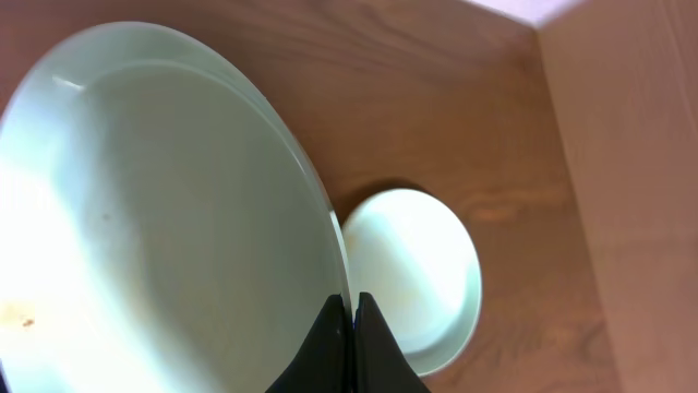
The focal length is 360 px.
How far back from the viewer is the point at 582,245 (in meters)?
0.584

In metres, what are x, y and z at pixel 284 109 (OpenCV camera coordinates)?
(-0.063, -0.088, 0.365)

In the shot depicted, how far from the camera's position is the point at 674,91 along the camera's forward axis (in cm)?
49.2

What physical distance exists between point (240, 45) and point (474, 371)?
0.445m

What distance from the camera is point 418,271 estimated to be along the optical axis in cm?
39.7

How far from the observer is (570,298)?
0.537 meters

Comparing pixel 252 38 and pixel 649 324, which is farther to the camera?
pixel 649 324

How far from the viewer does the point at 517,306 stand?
47.3cm

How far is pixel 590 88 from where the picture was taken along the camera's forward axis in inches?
22.77

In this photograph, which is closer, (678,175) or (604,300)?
(678,175)

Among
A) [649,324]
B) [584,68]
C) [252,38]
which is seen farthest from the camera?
[584,68]

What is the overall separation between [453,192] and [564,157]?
29.3 centimetres

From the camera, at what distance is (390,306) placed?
371mm

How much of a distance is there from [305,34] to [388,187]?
0.646 ft

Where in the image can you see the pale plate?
(165,218)

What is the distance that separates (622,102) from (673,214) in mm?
181

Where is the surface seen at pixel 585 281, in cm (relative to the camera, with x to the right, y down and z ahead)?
(38.6, 13.9, 56.5)

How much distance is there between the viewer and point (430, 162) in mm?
451
